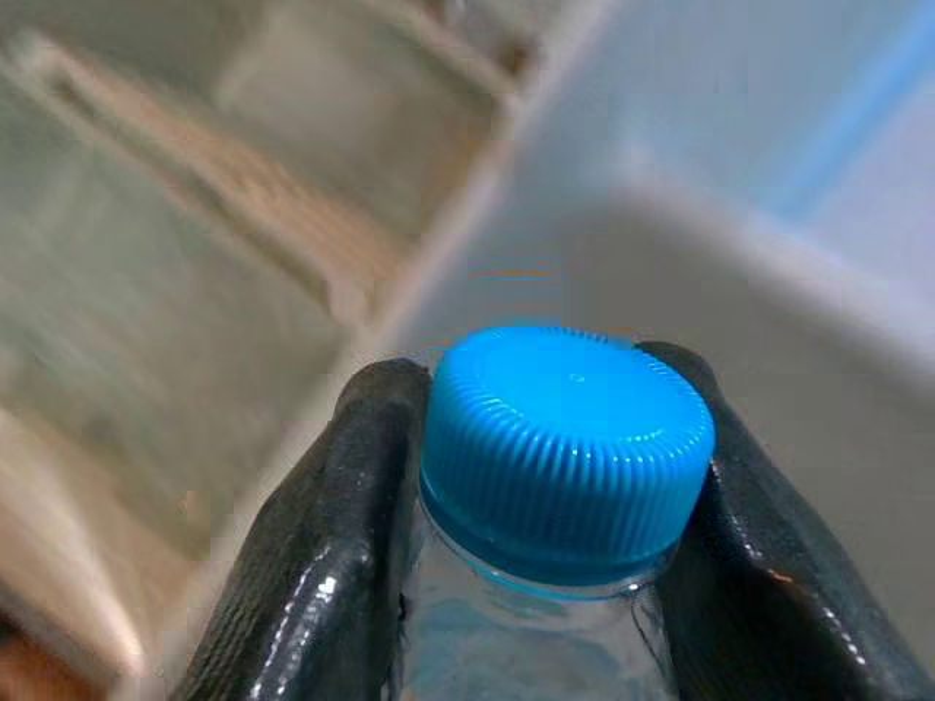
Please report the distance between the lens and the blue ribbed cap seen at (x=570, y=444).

approximately 5.6 cm

